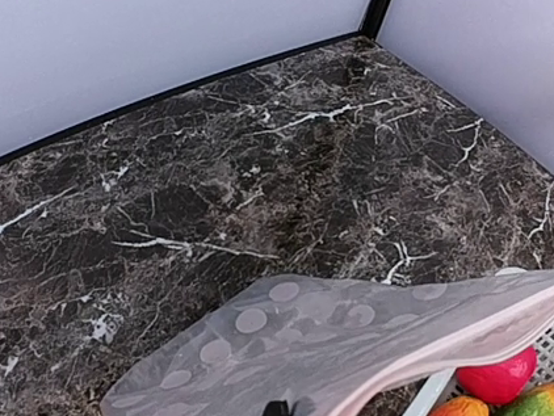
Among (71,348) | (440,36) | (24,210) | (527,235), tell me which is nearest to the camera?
(71,348)

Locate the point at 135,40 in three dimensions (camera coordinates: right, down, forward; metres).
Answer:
(-0.181, -0.212, 0.527)

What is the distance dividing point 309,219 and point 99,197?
9.27 inches

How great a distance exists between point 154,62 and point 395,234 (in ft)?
1.27

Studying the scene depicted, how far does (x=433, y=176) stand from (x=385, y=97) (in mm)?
178

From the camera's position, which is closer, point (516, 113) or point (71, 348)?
point (71, 348)

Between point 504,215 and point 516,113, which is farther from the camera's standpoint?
point 516,113

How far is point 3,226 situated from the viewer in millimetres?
412

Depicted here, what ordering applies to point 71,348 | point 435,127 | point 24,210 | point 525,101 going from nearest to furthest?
point 71,348
point 24,210
point 435,127
point 525,101

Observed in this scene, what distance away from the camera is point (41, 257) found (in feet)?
1.32

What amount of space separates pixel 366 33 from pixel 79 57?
63.0 centimetres

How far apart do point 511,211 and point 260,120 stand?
1.273 feet

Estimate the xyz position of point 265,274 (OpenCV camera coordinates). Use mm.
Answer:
(-11, 68, 452)

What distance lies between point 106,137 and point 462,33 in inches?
26.42

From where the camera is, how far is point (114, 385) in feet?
1.14

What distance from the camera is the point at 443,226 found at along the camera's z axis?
0.55 metres

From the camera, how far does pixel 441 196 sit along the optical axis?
58.7cm

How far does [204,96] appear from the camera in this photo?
2.012 ft

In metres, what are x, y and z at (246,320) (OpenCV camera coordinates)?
(-0.028, 0.102, 0.397)

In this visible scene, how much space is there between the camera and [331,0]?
2.492 feet

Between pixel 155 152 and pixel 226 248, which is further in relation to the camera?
pixel 155 152

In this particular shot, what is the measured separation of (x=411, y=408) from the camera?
280mm

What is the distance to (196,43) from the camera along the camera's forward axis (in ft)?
1.99
